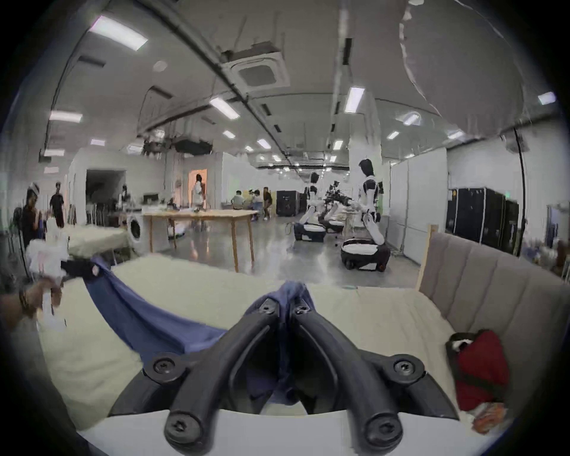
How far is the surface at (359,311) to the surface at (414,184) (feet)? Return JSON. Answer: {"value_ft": 8.9}
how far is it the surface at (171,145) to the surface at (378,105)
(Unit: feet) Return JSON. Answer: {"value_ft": 29.3}
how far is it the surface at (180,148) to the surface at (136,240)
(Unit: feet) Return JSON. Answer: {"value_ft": 17.5}
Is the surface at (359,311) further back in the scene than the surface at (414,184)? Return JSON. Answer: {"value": false}
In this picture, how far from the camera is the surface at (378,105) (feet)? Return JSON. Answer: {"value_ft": 15.7}
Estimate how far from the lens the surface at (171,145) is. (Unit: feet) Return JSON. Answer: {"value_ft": 19.3}
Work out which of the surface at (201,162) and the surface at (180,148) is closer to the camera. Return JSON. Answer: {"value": "surface at (180,148)"}
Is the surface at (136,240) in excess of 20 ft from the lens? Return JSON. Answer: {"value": false}
